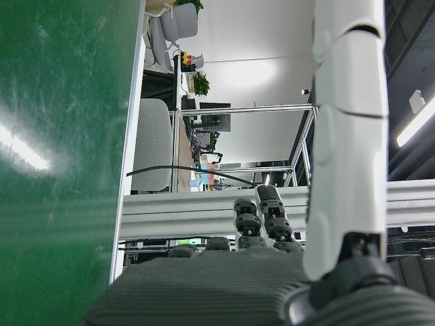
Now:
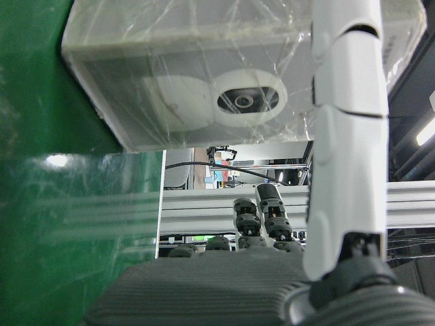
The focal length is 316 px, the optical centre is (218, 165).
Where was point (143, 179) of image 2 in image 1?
[96, 184]
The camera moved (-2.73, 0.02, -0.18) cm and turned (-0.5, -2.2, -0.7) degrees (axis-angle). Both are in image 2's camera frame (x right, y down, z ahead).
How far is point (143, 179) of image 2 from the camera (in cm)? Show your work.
In image 1: (96, 184)
Lens distortion: small
With the camera's turn undone = (96, 184) rotated by (0.5, 2.2, 0.7) degrees = (110, 180)
Shift in x = 110 − 143 = -33 px
Pixels from centre = 110 − 218 = -108 px
Depth = (focal length × move right − pixels from centre × move ahead) / shift = (316 × (-2.73) − (-108) × (-0.18)) / (-33) = (-862.68 − 19.44) / (-33) = -882.12 / (-33) = 26.7 cm
